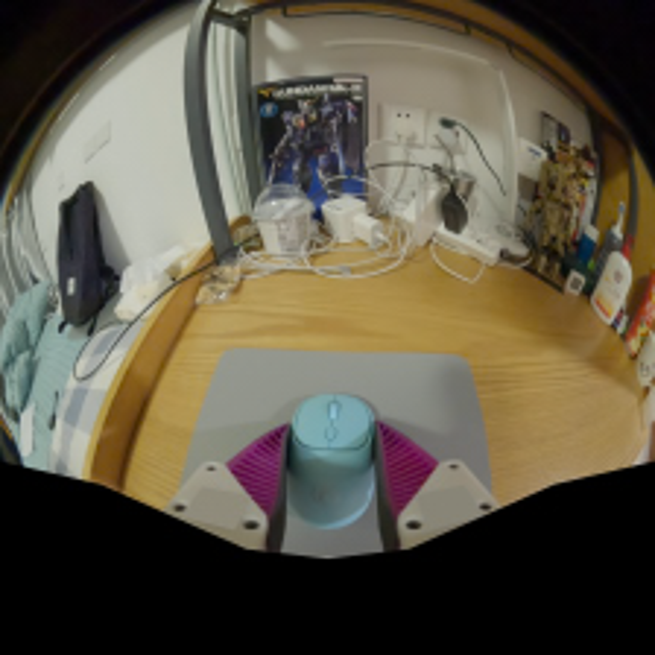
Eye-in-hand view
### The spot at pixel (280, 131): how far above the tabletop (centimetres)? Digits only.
19.6

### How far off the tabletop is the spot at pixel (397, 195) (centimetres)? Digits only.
4.4

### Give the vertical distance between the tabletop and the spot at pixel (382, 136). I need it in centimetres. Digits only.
17.4

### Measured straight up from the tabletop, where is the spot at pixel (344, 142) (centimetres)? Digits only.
16.7

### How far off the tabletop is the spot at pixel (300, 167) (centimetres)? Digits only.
12.1

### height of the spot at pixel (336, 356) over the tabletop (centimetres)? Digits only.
0.0

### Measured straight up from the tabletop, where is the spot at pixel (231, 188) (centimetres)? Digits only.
8.5

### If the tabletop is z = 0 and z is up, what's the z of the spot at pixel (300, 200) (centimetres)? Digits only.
8.7

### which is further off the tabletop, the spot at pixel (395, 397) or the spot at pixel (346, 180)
spot at pixel (346, 180)

